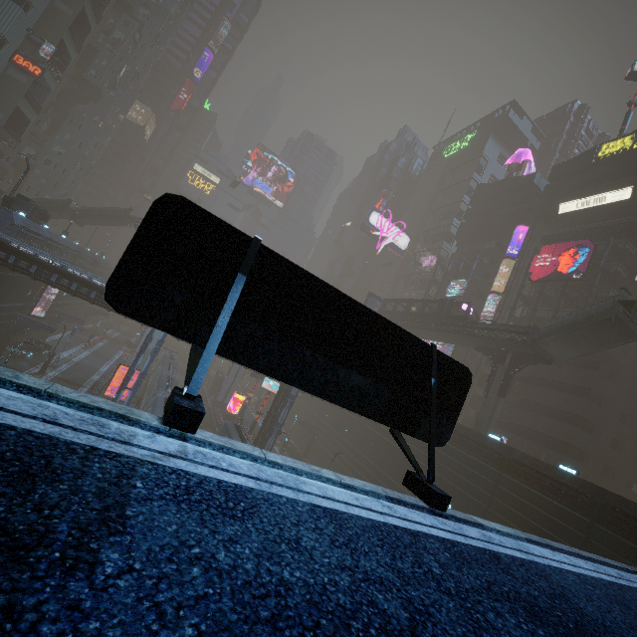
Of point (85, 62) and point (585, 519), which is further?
point (85, 62)

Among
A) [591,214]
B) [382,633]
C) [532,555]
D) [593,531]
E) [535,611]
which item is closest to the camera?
[382,633]

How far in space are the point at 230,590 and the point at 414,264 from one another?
255ft

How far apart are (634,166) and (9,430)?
185 ft

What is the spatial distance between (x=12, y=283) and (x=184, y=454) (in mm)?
38136

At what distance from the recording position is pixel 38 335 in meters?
43.4

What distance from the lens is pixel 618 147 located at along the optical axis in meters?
40.5

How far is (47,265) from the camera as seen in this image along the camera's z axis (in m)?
23.4

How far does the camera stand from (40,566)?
4.89 feet

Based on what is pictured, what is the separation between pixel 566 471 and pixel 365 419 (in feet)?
70.1

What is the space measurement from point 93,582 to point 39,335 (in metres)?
56.3

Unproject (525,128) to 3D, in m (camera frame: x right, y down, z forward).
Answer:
(47.17, -43.31, 72.75)

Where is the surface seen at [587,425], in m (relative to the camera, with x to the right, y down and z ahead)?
(27.68, 11.00, 32.75)

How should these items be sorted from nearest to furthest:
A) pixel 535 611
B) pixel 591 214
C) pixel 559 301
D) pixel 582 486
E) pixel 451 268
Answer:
1. pixel 535 611
2. pixel 582 486
3. pixel 559 301
4. pixel 591 214
5. pixel 451 268

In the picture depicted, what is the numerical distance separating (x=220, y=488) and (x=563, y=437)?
39.5m

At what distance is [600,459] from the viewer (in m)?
33.2

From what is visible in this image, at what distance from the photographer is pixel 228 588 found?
6.12 ft

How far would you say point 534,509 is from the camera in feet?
72.2

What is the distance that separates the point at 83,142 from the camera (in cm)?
6091

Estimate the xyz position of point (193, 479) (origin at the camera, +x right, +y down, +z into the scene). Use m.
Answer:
(-1.12, 1.44, 2.86)

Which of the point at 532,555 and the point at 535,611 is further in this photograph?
the point at 532,555

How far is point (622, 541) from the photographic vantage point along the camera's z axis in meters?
18.0
